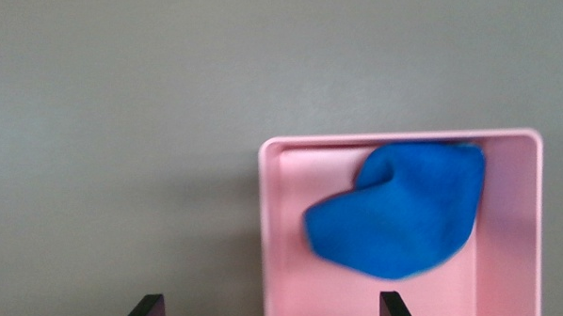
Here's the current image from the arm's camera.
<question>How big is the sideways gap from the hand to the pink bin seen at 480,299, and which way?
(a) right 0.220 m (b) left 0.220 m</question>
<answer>(a)</answer>
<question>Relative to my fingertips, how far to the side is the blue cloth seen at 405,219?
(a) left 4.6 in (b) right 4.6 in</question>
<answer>(b)</answer>
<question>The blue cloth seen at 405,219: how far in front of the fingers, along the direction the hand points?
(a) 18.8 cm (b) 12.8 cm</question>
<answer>(a)</answer>
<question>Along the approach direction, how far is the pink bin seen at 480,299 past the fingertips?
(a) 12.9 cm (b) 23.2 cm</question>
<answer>(b)</answer>
